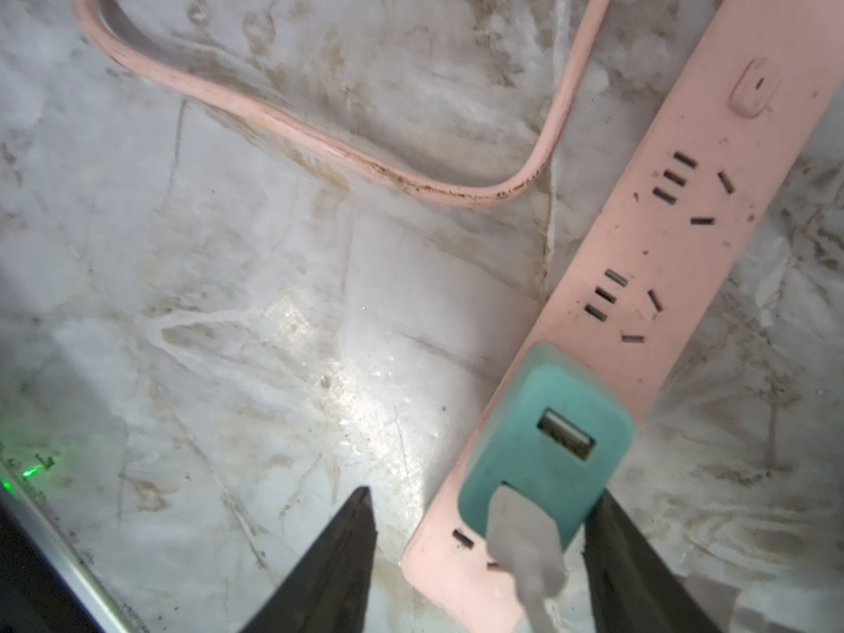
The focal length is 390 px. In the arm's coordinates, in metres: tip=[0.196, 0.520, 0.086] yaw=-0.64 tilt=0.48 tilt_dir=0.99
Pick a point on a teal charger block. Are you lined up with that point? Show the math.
Teal charger block: at (551, 445)
Where the gripper would land: (481, 506)
Gap right in the image ≈ 0.016 m
Gap up in the image ≈ 0.017 m
Image right, in the arm's axes = (cos(yaw), sin(yaw)) = (cos(-0.64), sin(-0.64)) = (0.802, -0.597)
Image up, in the arm's axes = (-sin(yaw), cos(yaw)) = (0.597, 0.802)
Move = gap right × image right + gap up × image up = 0.016 × (0.802, -0.597) + 0.017 × (0.597, 0.802) = (0.023, 0.004) m
Goal = tip + move = (0.196, 0.520) + (0.023, 0.004) = (0.219, 0.524) m
Distance to move = √(0.023² + 0.004²) = 0.023 m
Lined up (within 0.02 m)? 0.023 ≥ 0.02, so no
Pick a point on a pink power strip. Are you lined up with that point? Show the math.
Pink power strip: at (768, 67)
Where the gripper would land: (481, 506)
Gap right in the image ≈ 0.091 m
Gap up in the image ≈ 0.119 m
Image right, in the arm's axes = (cos(yaw), sin(yaw)) = (cos(-0.64), sin(-0.64)) = (0.802, -0.597)
Image up, in the arm's axes = (-sin(yaw), cos(yaw)) = (0.597, 0.802)
Move = gap right × image right + gap up × image up = 0.091 × (0.802, -0.597) + 0.119 × (0.597, 0.802) = (0.144, 0.041) m
Goal = tip + move = (0.196, 0.520) + (0.144, 0.041) = (0.340, 0.561) m
Distance to move = √(0.144² + 0.041²) = 0.150 m
Lined up (within 0.02 m)? 0.150 ≥ 0.02, so no
